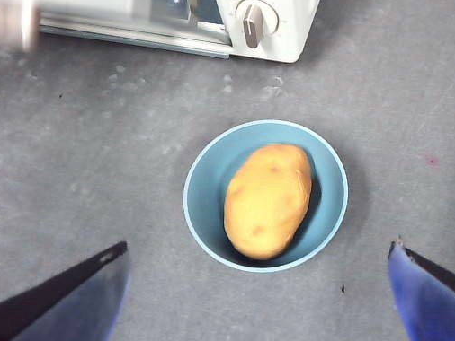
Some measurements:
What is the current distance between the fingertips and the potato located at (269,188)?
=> 6.3 inches
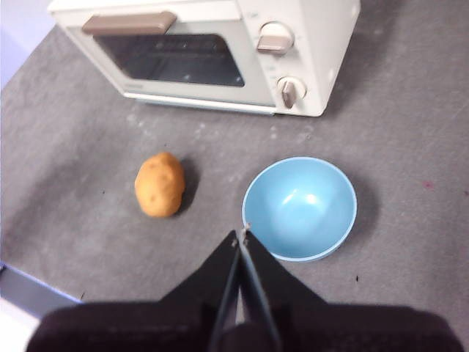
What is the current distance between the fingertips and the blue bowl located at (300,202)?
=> 11.0 inches
